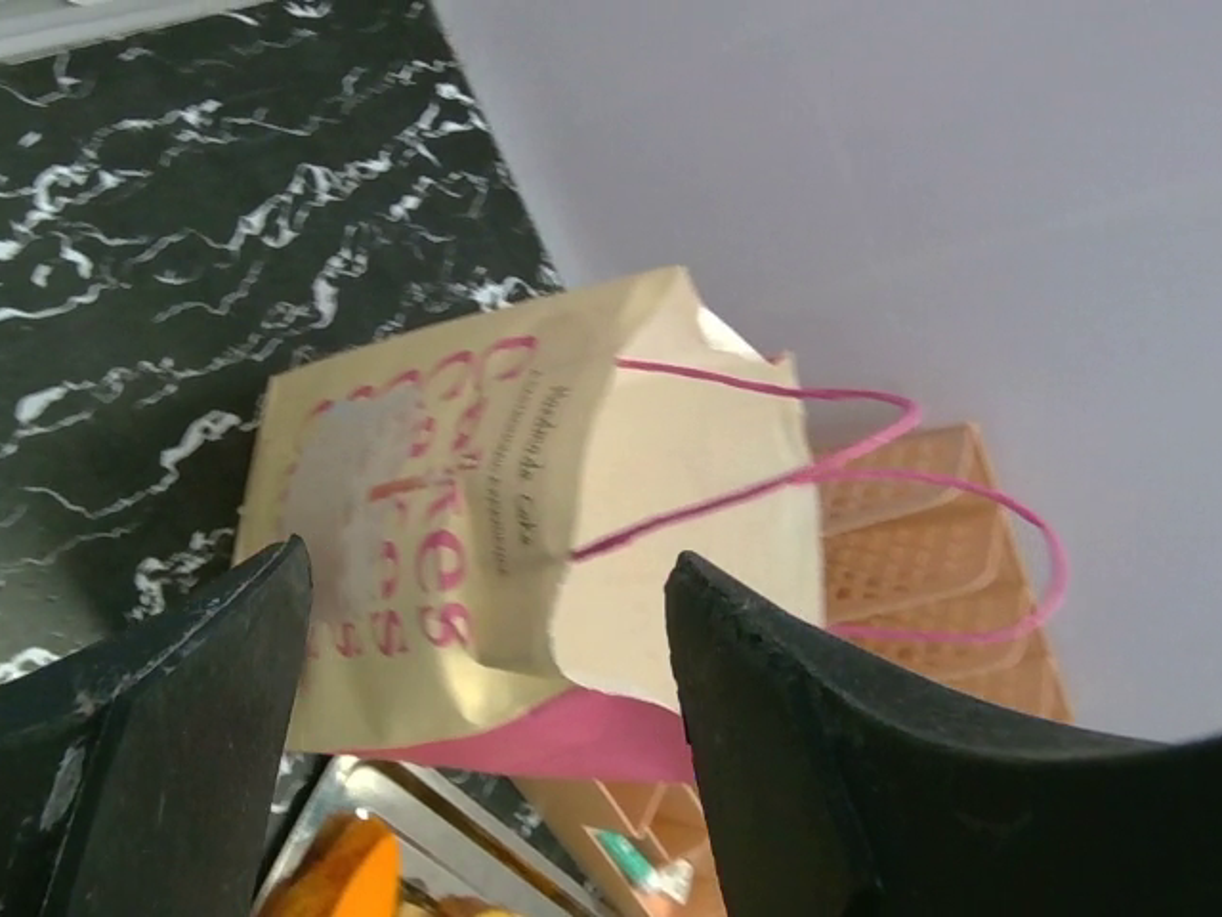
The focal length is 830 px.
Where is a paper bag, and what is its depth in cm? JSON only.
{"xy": [472, 444], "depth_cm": 30.1}
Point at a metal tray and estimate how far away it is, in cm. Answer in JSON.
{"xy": [466, 858], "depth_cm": 55.3}
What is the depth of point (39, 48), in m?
0.415
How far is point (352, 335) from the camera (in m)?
0.540
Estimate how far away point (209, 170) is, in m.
0.477
